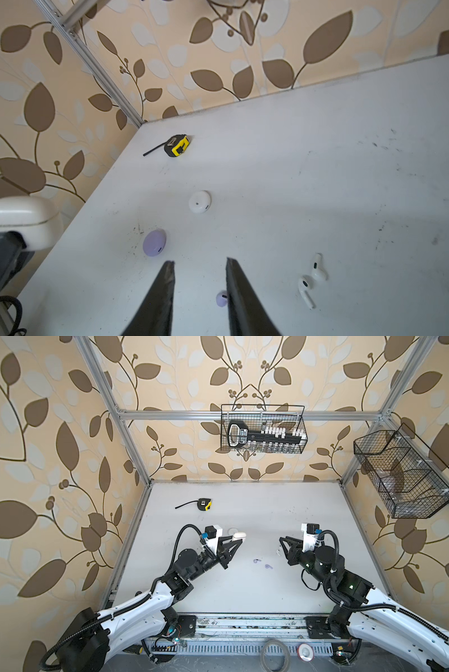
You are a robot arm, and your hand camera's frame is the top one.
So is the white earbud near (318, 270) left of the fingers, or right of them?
Right for the white earbud near (318, 270).
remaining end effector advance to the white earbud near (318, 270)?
Roughly 4.0 in.
